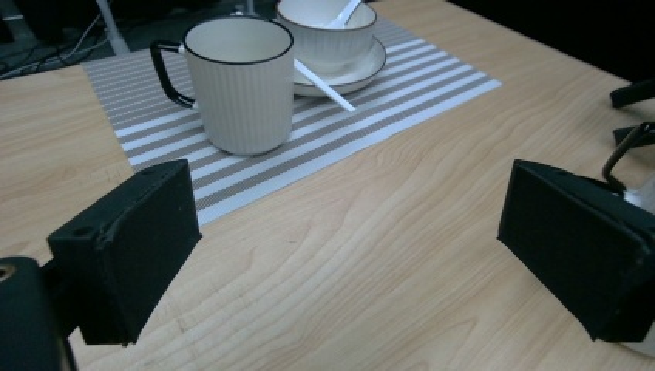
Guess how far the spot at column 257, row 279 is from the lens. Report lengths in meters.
The depth is 0.238 m.
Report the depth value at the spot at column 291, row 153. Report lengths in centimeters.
About 32.7 cm.
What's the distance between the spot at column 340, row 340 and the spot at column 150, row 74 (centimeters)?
Around 37.1 cm, point to point.
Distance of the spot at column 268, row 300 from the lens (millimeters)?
The spot at column 268, row 300 sits about 228 mm away.
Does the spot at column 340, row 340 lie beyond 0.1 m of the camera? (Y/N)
Y.
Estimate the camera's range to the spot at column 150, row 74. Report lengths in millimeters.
About 400 mm.
